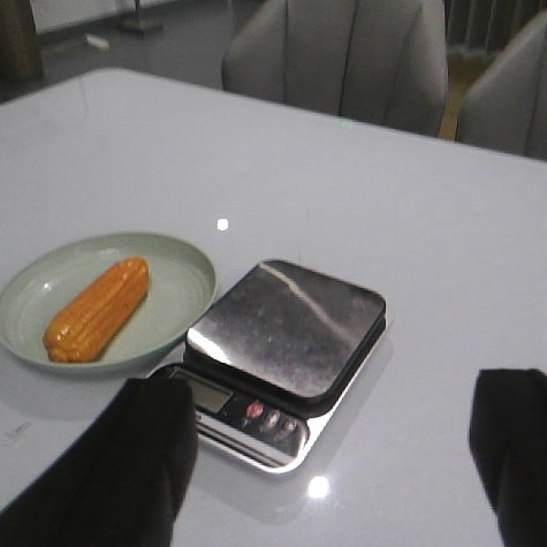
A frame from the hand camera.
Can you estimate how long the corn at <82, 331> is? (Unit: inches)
4.9 in

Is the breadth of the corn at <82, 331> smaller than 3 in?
yes

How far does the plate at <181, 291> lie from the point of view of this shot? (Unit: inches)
22.1 in

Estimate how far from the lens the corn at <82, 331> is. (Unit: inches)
18.3 in

